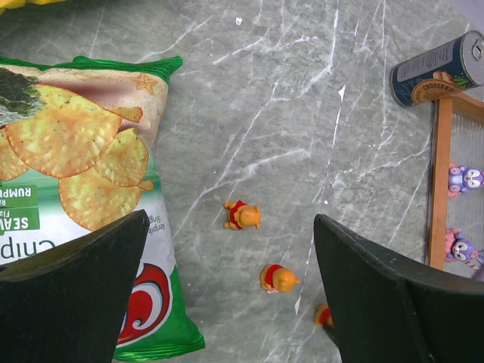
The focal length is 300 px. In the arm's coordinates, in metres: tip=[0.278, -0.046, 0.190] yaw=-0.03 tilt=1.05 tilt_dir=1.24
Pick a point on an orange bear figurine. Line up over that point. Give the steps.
Orange bear figurine: at (244, 215)
Spot straight below the gripper: (158, 214)
Error right in the picture ≈ 0.078 m
Error up in the picture ≈ -0.001 m
Picture right, in the arm's axes = (cos(yaw), sin(yaw)) = (cos(-0.03), sin(-0.03)) = (1.000, -0.030)
Picture up, in the arm's axes = (-sin(yaw), cos(yaw)) = (0.030, 1.000)
Move = error right × picture right + error up × picture up = 0.078 × (1.000, -0.030) + (-0.001) × (0.030, 1.000) = (0.078, -0.003) m
Target = tip + move = (0.278, -0.046) + (0.078, -0.003) = (0.356, -0.049) m
Distance to move = √(0.078² + (-0.003)²) = 0.078 m
Lined up before moving (within 0.02 m)? 0.078 ≥ 0.02, so no
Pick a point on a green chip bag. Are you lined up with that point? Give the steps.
Green chip bag: at (79, 120)
Spot straight below the gripper: (158, 214)
Error right in the picture ≈ -0.074 m
Error up in the picture ≈ 0.065 m
Picture right, in the arm's axes = (cos(yaw), sin(yaw)) = (cos(-0.03), sin(-0.03)) = (1.000, -0.030)
Picture up, in the arm's axes = (-sin(yaw), cos(yaw)) = (0.030, 1.000)
Move = error right × picture right + error up × picture up = -0.074 × (1.000, -0.030) + 0.065 × (0.030, 1.000) = (-0.072, 0.067) m
Target = tip + move = (0.278, -0.046) + (-0.072, 0.067) = (0.206, 0.021) m
Distance to move = √((-0.072)² + 0.067²) = 0.098 m
Lined up (within 0.02 m)? 0.098 ≥ 0.02, so no
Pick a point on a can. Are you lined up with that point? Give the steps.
Can: at (448, 69)
Spot straight below the gripper: (158, 214)
Error right in the picture ≈ 0.353 m
Error up in the picture ≈ 0.196 m
Picture right, in the arm's axes = (cos(yaw), sin(yaw)) = (cos(-0.03), sin(-0.03)) = (1.000, -0.030)
Picture up, in the arm's axes = (-sin(yaw), cos(yaw)) = (0.030, 1.000)
Move = error right × picture right + error up × picture up = 0.353 × (1.000, -0.030) + 0.196 × (0.030, 1.000) = (0.359, 0.185) m
Target = tip + move = (0.278, -0.046) + (0.359, 0.185) = (0.637, 0.139) m
Distance to move = √(0.359² + 0.185²) = 0.404 m
Lined up (within 0.02 m)? 0.404 ≥ 0.02, so no
